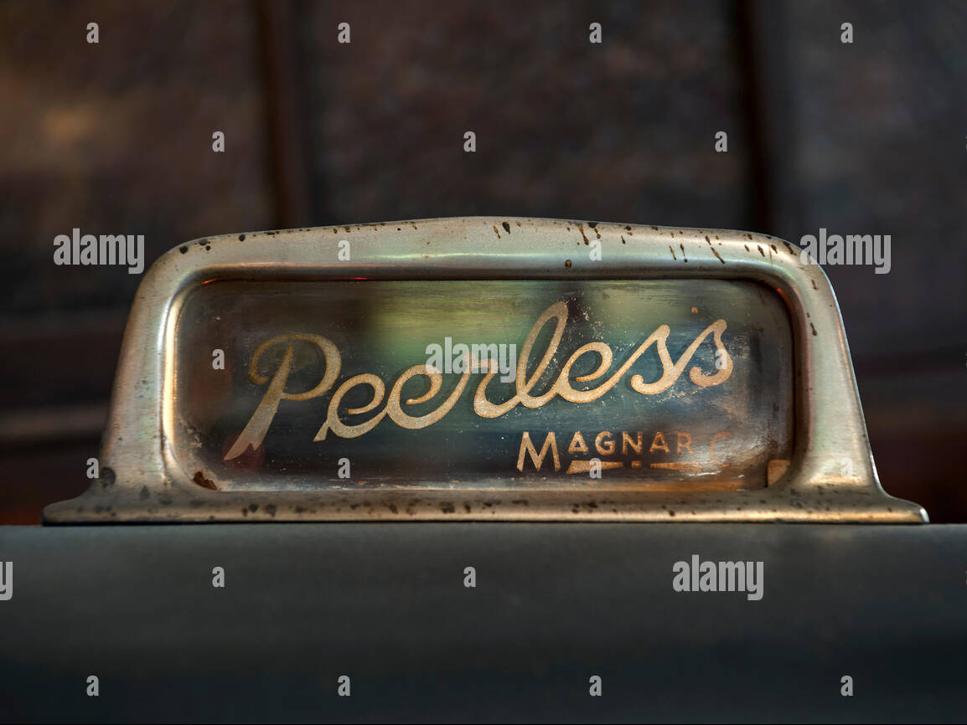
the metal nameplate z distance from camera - 9.3 inches.
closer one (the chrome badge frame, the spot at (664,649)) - The spot at (664,649).
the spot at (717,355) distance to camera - 9.3 inches.
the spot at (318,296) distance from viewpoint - 9.4 inches.
